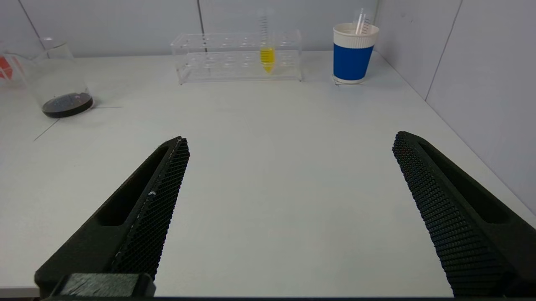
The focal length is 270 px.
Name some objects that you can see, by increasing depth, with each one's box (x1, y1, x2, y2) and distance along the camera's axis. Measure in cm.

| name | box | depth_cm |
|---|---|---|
| clear plastic beaker | [3, 38, 94, 118] | 39.5 |
| blue white paper cup | [333, 23, 379, 84] | 45.9 |
| clear plastic tube | [353, 8, 371, 35] | 48.3 |
| clear plastic tube | [259, 10, 275, 74] | 50.1 |
| clear test tube rack | [171, 30, 302, 84] | 61.0 |

